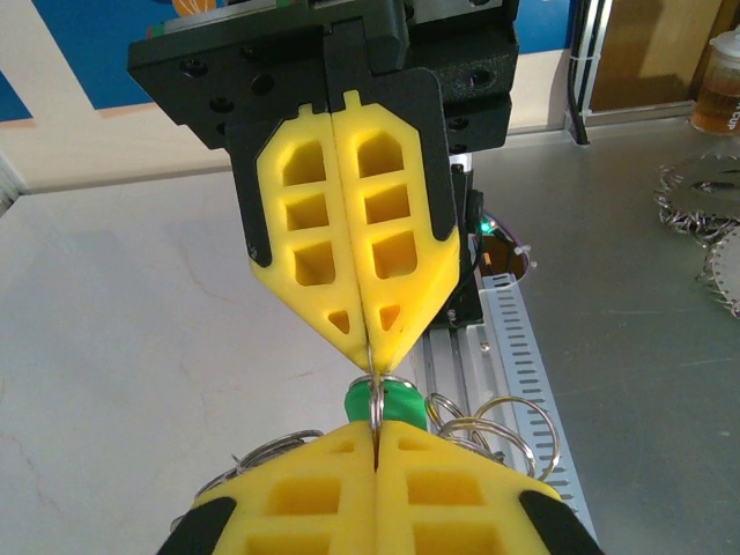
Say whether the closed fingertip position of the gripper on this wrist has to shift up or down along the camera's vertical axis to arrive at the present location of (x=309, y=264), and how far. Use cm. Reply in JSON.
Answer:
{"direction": "up", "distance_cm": 3.8}

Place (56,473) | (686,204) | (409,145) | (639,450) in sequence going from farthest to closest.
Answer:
1. (686,204)
2. (56,473)
3. (639,450)
4. (409,145)

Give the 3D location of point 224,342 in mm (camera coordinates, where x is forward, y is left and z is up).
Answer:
(533, 171, -77)

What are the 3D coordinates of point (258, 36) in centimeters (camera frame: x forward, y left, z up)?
(10.9, 2.7, 5.8)

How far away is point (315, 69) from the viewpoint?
11.3cm

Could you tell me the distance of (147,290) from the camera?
0.614 meters

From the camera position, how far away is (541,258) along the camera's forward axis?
1.831ft

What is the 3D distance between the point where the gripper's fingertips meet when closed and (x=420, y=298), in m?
0.034

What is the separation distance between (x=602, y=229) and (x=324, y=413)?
41.5cm

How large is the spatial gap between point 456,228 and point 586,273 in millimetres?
487

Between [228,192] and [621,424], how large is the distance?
641 mm

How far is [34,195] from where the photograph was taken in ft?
2.751

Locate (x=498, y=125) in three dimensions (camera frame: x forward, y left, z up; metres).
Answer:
(0.149, -0.042, 0.050)

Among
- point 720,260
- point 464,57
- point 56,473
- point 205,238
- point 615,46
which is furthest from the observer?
point 615,46

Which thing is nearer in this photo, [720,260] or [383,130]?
[383,130]

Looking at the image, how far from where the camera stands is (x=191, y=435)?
45.5 cm

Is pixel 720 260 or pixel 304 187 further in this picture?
pixel 720 260

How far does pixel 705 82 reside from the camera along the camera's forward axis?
2.218 feet

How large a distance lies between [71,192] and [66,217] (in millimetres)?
84

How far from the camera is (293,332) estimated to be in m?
0.530

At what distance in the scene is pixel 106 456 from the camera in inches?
17.77

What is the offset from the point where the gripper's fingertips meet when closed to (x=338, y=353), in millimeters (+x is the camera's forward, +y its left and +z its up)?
(407, 37, -49)

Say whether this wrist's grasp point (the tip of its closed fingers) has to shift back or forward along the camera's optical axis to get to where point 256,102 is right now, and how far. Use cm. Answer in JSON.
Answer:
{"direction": "forward", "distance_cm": 2.2}

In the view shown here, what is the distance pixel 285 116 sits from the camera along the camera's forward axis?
0.112 meters

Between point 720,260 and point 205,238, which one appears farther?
point 205,238

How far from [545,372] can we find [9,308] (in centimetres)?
70.2

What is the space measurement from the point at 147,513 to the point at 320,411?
17.8 centimetres
